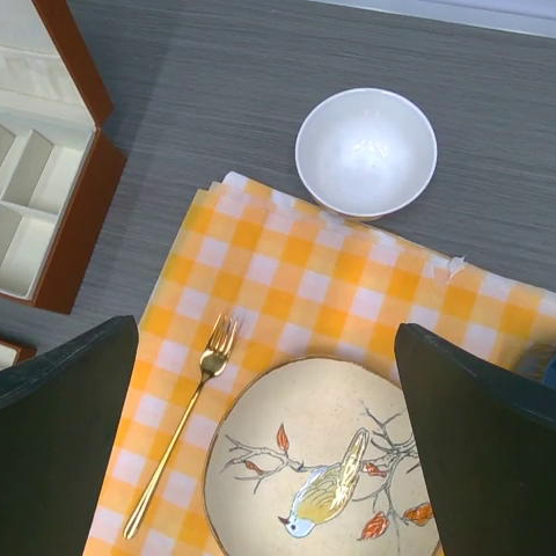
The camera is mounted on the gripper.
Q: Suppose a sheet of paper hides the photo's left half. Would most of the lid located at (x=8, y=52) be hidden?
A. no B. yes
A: B
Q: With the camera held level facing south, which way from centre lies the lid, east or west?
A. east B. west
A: A
